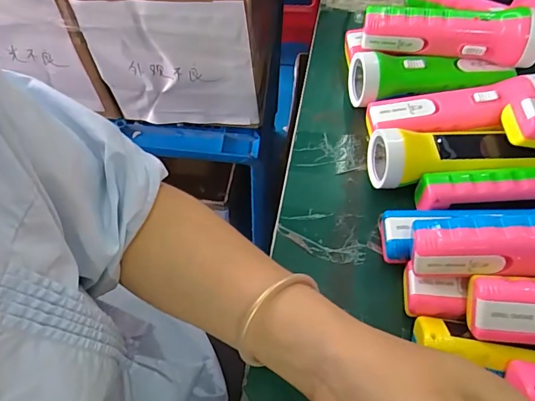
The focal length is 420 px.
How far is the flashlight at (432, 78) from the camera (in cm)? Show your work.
Edge pixels: (349, 101), (515, 70)
Actual size ≈ 17.4 cm
Apparent size = √((515 - 349)² + (101 - 70)²) = 169 px
Distance = focal length × actual size / apparent size = 420 × 17.4 / 169 = 43.2 cm
